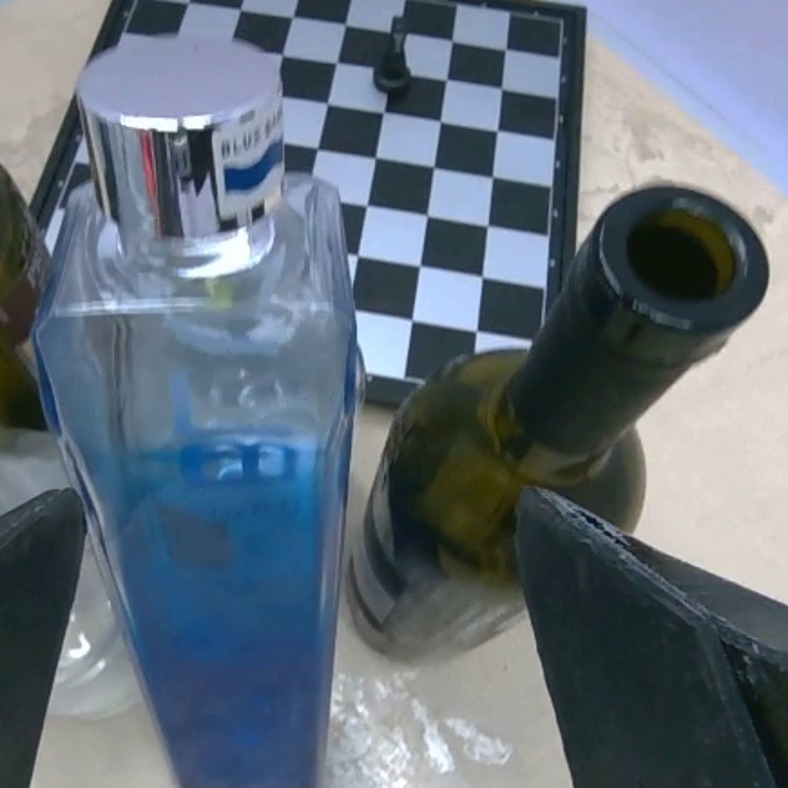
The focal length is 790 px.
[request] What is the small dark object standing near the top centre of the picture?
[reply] A black chess piece
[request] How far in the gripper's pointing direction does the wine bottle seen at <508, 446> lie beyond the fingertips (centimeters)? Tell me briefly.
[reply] 4.3 cm.
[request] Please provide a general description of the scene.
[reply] A bottle containing blue liquid and an open dark green glass bottle stand on a pale, stone-like surface, with further glass items partly visible at the left edge. Behind them lies a black and white checkered board with a single dark piece on it. Two dark gripper fingers extend into the view from the lower left and lower right.
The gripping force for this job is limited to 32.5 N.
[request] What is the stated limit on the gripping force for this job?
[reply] The gripping force is limited to 32.5 N.
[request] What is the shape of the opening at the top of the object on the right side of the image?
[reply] The opening is circular.
